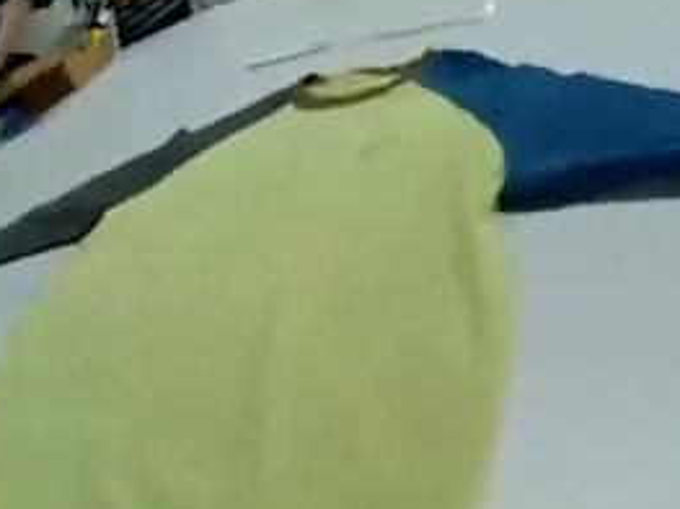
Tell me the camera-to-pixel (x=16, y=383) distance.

Approximately 30.9 centimeters.

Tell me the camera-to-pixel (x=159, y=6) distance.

Approximately 151.4 centimeters.

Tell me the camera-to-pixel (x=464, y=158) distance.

Approximately 28.1 centimeters.

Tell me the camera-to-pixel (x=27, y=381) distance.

Approximately 30.4 centimeters.

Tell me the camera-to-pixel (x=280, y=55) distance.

Approximately 63.2 centimeters.

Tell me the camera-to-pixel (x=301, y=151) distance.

Approximately 37.6 centimeters.

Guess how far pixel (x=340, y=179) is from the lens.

31.8 centimeters or so.

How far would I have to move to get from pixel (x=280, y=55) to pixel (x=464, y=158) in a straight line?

I get 42.4 centimeters.

